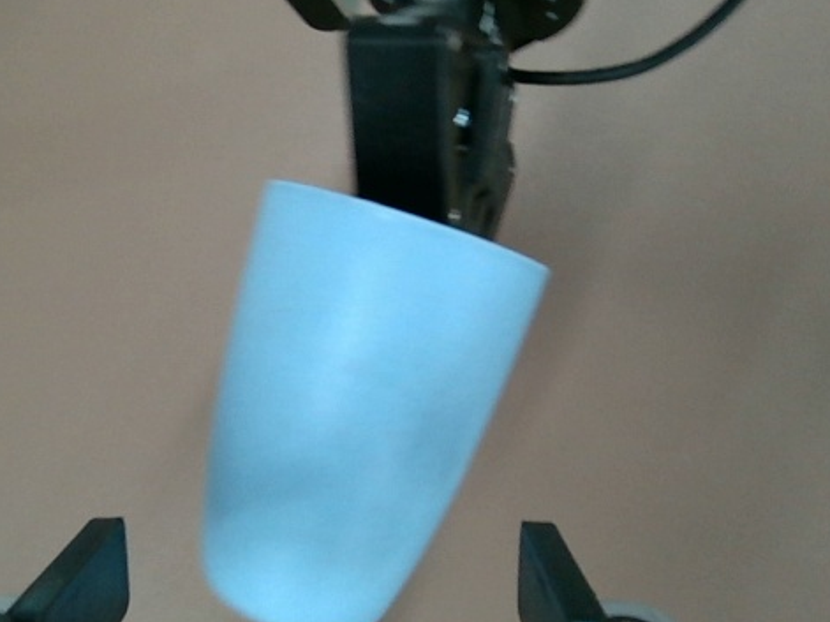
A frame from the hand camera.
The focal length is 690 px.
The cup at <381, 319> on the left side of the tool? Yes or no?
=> no
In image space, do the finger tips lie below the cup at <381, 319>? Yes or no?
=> yes
